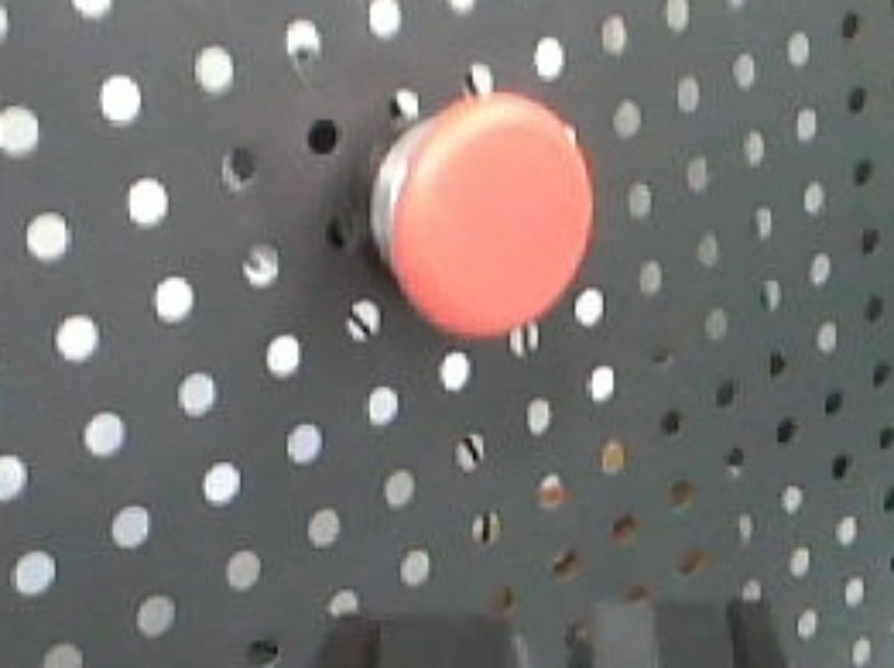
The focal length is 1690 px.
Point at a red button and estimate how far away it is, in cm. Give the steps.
Pixel: (484, 196)
Edges: (443, 112), (535, 318)
Apparent size = sqrt((535 - 443)**2 + (318 - 112)**2) = 226 px
Physical size ~ 3.8 cm
Distance = focal length * physical size / apparent size = 1690 * 3.8 / 226 = 28.4 cm
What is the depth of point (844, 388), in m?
0.367
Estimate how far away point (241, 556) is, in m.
0.276
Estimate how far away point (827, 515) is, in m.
0.370
